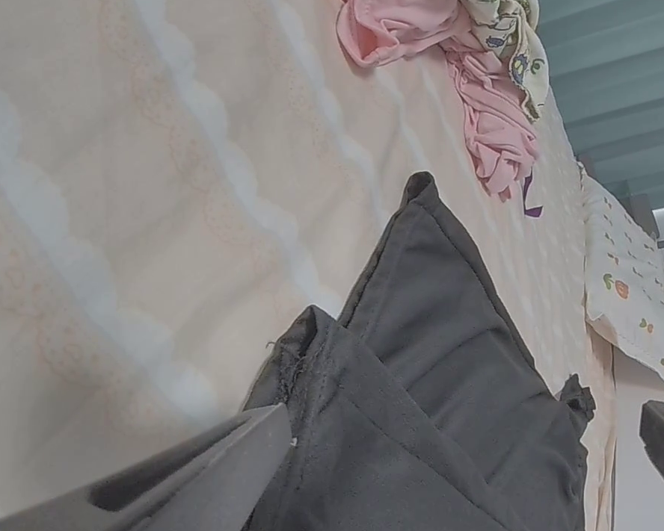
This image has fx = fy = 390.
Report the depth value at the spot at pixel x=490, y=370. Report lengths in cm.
Around 30.1 cm.
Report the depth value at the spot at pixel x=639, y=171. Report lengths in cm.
Around 128.0 cm.
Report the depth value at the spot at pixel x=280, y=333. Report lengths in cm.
Around 17.7 cm.
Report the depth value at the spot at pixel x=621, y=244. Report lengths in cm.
Around 88.5 cm.
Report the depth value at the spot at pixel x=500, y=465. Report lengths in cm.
Around 29.5 cm.
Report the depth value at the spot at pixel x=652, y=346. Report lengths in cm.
Around 69.0 cm.
